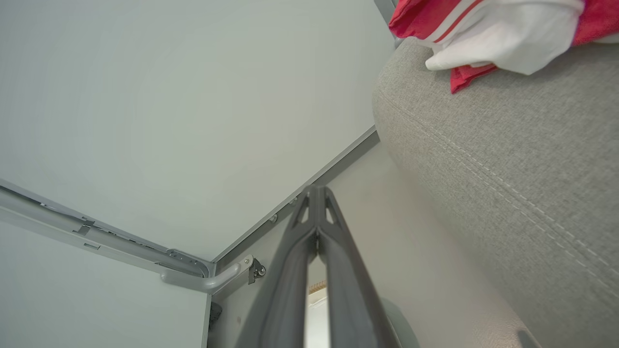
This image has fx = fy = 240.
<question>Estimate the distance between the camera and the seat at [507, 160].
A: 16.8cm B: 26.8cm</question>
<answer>A</answer>
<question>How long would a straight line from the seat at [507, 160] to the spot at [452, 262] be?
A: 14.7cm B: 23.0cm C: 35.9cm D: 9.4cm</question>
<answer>C</answer>
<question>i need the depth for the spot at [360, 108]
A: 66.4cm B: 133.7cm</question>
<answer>A</answer>
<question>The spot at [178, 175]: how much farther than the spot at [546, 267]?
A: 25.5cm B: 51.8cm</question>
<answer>B</answer>
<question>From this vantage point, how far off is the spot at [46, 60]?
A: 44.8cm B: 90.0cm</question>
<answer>A</answer>
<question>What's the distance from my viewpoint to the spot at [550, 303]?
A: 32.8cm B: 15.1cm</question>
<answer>B</answer>
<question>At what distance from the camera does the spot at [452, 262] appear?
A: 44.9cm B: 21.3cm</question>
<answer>A</answer>
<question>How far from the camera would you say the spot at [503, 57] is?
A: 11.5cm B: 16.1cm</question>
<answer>B</answer>
